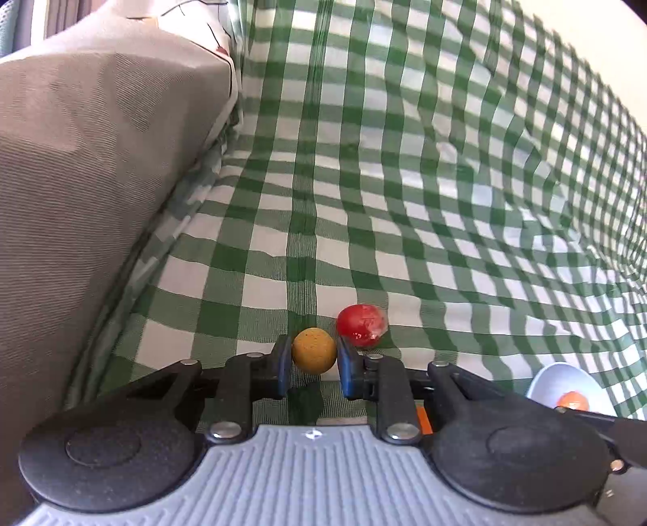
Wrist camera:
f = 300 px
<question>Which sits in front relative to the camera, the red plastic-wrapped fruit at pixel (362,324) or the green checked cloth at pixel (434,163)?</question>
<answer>red plastic-wrapped fruit</answer>
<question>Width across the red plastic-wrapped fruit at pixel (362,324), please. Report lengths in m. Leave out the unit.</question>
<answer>0.036</answer>
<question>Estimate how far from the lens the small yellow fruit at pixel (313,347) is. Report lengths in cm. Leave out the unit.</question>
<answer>13.9</answer>
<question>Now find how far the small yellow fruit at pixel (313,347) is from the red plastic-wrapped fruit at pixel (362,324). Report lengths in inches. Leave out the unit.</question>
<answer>2.8</answer>
